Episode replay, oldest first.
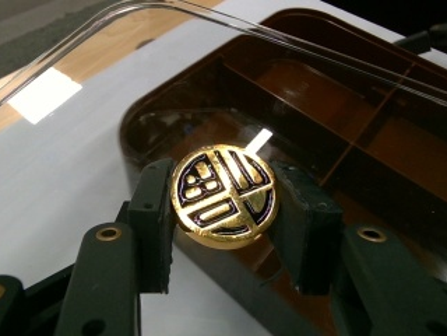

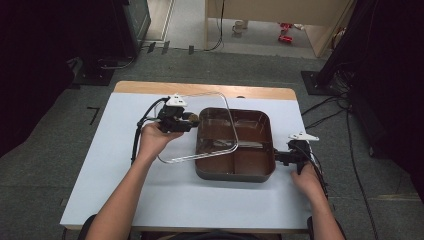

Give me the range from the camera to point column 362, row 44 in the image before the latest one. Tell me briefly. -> About 0.296 meters.
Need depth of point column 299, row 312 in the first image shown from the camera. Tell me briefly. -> Estimated at 0.146 meters.
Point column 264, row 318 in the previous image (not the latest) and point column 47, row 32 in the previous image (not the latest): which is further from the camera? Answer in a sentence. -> The more distant is point column 47, row 32 in the previous image (not the latest).
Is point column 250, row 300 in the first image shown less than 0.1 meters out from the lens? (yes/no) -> no
